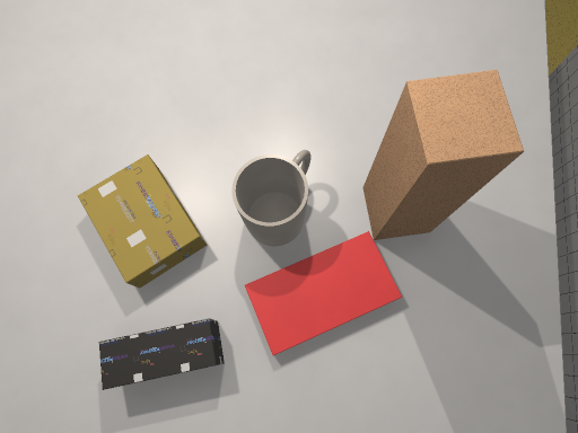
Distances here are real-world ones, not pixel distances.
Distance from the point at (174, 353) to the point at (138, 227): 15.9 cm
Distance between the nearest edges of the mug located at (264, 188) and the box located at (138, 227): 5.5 cm
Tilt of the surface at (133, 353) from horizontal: 0 deg
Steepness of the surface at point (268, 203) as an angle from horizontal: 0 deg
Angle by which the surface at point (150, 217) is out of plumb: 90 deg
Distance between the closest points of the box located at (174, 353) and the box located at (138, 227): 6.1 cm
